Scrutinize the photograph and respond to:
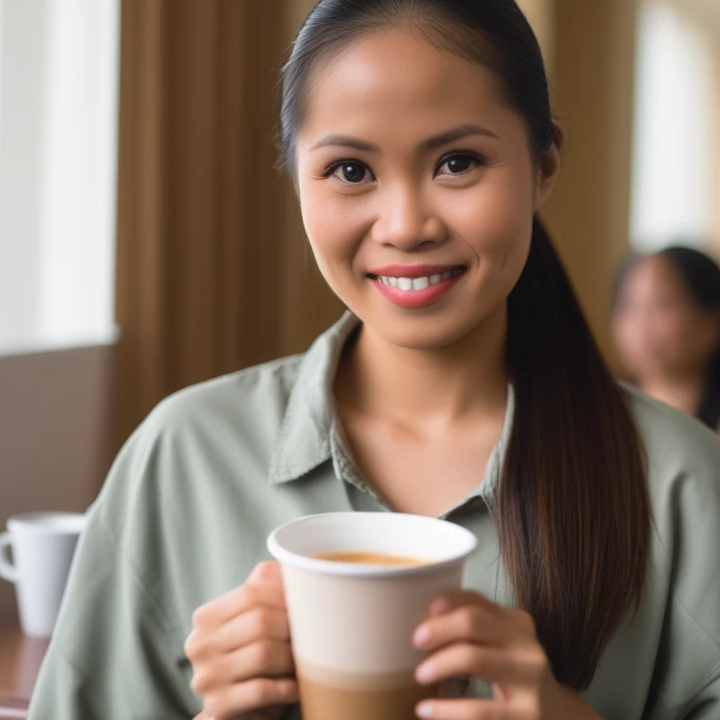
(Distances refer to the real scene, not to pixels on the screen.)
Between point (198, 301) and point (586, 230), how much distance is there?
10.7 ft

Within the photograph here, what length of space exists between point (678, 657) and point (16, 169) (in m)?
1.46

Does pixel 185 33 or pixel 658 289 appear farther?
pixel 658 289

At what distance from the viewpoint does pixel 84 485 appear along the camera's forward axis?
6.99 ft

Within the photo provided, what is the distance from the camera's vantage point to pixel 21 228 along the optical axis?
7.20ft

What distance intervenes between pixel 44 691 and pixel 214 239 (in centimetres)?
149

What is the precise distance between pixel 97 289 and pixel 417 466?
124 centimetres

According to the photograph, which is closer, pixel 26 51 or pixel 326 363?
pixel 326 363

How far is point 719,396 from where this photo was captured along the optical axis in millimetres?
2928

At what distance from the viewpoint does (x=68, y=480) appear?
6.86 feet

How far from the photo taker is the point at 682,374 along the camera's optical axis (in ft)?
9.75

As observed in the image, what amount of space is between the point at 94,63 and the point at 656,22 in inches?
312

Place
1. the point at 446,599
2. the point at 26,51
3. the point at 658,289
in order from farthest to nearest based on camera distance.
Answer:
the point at 658,289 → the point at 26,51 → the point at 446,599

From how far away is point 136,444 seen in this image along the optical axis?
4.02 feet

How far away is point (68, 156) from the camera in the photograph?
7.39ft

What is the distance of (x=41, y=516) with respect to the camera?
1784 millimetres

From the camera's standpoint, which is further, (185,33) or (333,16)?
(185,33)

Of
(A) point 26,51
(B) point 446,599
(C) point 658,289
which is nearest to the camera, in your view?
(B) point 446,599

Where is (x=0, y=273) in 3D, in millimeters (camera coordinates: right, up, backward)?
(-599, 144, -2158)

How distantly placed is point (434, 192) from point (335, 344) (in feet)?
0.87

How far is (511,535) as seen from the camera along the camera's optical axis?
1119 millimetres

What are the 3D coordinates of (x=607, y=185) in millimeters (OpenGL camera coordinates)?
(1083, 766, -5615)

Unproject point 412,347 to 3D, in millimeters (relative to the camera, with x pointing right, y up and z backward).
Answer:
(47, 11, -1135)
